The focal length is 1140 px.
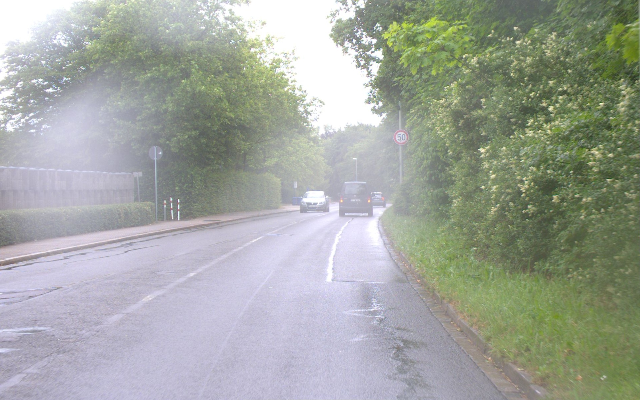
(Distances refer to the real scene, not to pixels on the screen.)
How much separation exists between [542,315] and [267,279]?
8.41m

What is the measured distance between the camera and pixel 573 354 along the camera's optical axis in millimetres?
8582

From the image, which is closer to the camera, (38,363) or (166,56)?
(38,363)

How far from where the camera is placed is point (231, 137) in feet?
196

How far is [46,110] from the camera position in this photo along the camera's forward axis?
5871cm

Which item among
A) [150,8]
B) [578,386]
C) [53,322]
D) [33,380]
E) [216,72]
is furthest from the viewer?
[216,72]

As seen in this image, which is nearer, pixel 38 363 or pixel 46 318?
pixel 38 363

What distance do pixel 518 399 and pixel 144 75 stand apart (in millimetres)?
49661

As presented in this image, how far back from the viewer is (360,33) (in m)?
32.5

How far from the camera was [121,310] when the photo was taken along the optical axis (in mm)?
12971

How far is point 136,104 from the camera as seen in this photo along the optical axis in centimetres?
5389

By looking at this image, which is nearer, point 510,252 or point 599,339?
point 599,339

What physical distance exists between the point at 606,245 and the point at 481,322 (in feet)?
5.06

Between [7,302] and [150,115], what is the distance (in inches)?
1569

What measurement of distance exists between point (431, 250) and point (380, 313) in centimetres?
773

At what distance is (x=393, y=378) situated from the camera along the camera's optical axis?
884cm

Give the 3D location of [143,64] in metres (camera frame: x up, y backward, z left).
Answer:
(6.51, -56.72, 8.67)

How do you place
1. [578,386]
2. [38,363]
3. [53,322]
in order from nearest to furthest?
1. [578,386]
2. [38,363]
3. [53,322]

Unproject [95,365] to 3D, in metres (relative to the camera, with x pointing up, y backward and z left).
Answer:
(-1.38, -9.36, 1.83)

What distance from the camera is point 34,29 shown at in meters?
61.7

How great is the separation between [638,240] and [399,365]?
2699 millimetres

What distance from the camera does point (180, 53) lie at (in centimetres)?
5626

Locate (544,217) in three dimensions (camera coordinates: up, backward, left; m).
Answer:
(-0.26, -14.00, -2.78)
